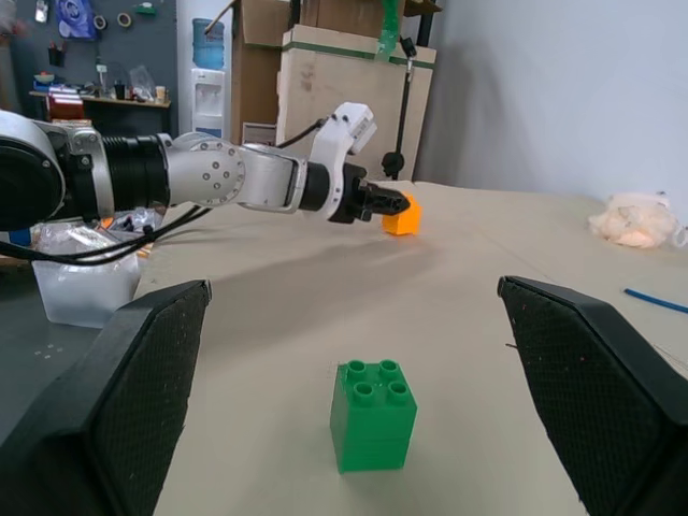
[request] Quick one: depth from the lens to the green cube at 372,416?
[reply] 18.1 cm.
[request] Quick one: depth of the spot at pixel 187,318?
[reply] 8.8 cm.
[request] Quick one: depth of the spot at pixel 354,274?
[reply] 38.9 cm.
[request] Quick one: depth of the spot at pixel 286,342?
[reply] 28.1 cm.
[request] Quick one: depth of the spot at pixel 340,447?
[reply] 19.4 cm.
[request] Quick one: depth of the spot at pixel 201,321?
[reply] 9.9 cm.
